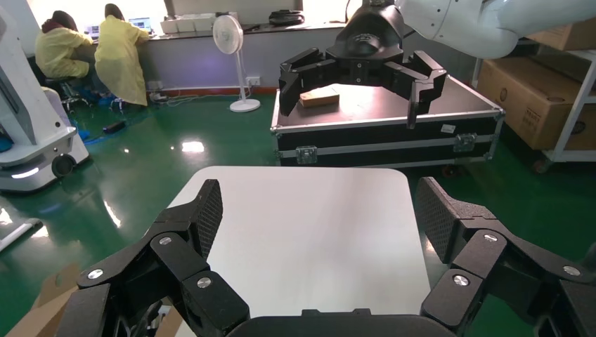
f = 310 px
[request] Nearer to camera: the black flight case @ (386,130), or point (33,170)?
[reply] the black flight case @ (386,130)
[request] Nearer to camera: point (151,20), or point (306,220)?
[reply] point (306,220)
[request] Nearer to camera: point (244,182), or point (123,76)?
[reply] point (244,182)
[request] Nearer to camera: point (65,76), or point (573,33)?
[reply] point (573,33)
